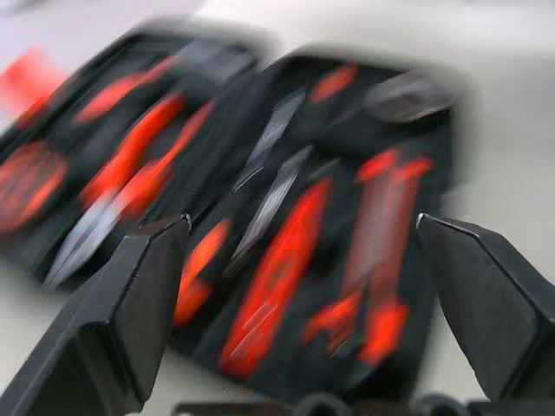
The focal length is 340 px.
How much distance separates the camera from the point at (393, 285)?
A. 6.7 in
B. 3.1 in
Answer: A.
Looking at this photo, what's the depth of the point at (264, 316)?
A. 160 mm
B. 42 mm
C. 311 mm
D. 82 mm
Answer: A.
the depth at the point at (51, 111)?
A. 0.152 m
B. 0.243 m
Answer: B.
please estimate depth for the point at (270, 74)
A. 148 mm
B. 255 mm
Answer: B.
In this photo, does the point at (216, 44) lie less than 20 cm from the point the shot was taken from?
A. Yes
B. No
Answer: B.
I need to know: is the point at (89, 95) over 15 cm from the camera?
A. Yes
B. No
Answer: A.
